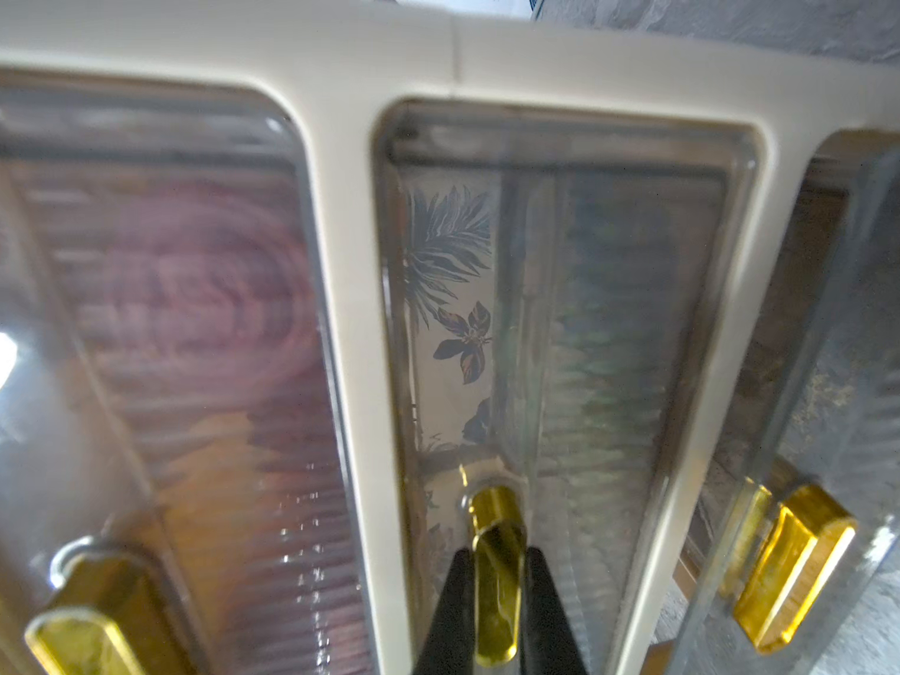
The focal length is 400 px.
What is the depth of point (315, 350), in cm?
6.7
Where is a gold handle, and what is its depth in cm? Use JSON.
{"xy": [812, 534], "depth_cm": 10.1}
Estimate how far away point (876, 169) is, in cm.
7.5
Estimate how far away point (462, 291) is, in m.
0.069
